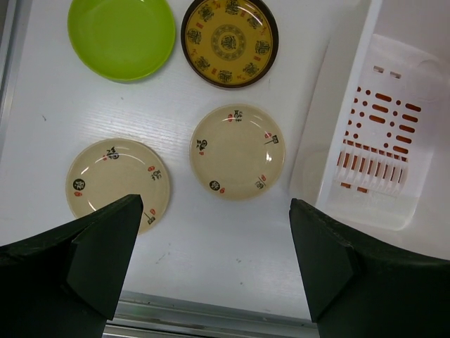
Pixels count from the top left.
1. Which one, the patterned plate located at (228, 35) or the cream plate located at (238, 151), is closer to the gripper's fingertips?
the cream plate
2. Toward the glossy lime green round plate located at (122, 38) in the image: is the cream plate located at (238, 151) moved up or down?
up
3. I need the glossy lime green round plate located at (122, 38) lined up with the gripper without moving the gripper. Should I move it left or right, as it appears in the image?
right
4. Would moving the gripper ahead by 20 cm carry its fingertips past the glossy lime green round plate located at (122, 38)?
no
